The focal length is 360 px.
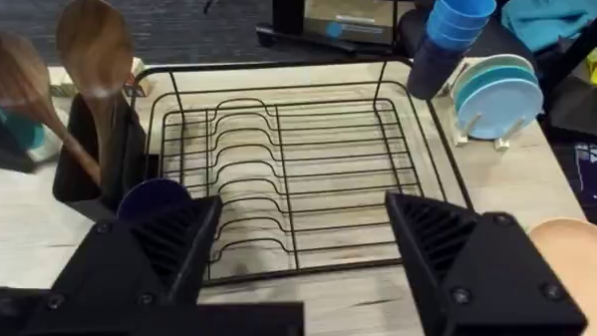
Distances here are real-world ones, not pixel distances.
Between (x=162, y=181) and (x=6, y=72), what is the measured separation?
0.597 ft

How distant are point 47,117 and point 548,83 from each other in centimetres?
146.3

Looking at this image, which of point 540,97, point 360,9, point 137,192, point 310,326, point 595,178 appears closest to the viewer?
point 137,192

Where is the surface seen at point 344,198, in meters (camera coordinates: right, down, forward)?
(0.067, 0.045, 0.531)

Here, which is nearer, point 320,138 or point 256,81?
point 320,138

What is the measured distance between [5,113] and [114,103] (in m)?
0.18

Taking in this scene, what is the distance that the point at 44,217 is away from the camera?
1.607ft

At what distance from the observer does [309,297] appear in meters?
0.46

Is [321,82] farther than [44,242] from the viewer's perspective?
Yes

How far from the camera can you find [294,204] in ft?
1.71

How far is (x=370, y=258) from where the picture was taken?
1.597ft

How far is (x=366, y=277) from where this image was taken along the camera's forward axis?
1.571ft

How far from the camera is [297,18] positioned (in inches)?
72.12

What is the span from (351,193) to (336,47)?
5.126 feet

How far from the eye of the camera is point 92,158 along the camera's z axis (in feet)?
1.38

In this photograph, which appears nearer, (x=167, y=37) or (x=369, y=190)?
(x=369, y=190)

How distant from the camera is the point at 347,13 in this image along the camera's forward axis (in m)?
1.90

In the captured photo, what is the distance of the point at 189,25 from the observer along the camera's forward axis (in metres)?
2.07

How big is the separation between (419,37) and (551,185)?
955mm

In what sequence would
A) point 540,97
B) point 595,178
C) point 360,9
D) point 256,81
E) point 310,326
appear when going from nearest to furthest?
point 310,326, point 540,97, point 256,81, point 595,178, point 360,9

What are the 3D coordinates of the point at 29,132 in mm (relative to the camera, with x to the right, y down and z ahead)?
(-361, -48, 488)

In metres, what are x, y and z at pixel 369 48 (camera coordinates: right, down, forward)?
(0.376, -0.637, 1.939)

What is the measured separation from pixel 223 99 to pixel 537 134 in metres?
0.53
